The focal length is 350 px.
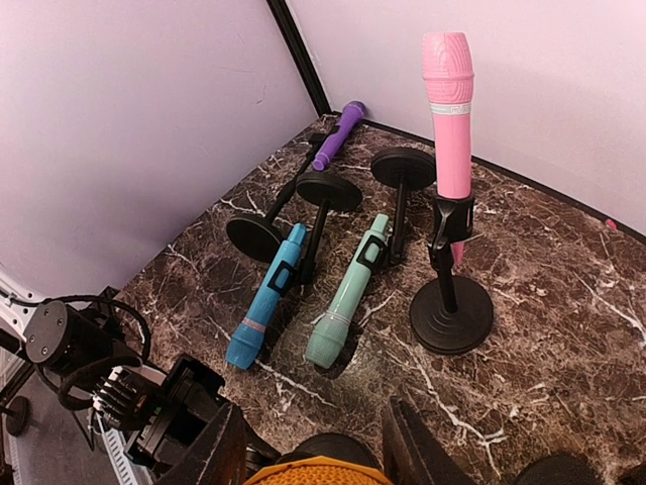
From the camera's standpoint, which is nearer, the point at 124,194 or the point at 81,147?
the point at 81,147

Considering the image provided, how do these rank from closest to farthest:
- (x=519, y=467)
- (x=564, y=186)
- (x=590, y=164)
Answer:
(x=519, y=467), (x=590, y=164), (x=564, y=186)

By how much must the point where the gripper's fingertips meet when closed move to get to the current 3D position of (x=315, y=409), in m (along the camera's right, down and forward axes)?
(0.002, 0.162, 0.318)

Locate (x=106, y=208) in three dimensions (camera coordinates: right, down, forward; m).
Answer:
(-0.455, -0.076, 0.667)

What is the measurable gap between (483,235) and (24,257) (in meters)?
0.895

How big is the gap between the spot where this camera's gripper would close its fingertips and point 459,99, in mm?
259

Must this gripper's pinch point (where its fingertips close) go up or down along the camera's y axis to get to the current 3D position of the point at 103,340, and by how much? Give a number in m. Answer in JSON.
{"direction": "down", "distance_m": 0.029}

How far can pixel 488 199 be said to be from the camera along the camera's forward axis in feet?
1.682

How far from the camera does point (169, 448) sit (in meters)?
0.204

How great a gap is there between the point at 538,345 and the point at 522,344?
0.022m

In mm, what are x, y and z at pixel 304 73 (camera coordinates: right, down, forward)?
(-23, -432, 810)

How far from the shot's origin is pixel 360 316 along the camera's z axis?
475 millimetres

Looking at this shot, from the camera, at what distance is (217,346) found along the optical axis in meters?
0.527

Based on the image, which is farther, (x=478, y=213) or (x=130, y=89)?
(x=130, y=89)

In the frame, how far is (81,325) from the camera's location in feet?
0.739

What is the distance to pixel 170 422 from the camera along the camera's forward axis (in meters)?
0.212

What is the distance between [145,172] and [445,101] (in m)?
0.649

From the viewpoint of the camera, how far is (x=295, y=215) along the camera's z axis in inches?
25.63

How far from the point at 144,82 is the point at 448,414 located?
30.42 inches

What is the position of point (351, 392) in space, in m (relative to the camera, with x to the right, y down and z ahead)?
(0.049, 0.189, 0.410)

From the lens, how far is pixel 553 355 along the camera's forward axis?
33.6cm

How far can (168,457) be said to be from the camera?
0.202 metres

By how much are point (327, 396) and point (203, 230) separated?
0.463 metres

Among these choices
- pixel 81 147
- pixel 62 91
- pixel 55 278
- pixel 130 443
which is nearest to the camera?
pixel 130 443

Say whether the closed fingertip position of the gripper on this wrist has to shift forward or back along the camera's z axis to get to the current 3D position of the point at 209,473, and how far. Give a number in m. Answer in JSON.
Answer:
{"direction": "back", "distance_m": 0.035}

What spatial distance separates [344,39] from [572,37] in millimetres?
461

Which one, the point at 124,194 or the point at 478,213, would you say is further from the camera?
the point at 124,194
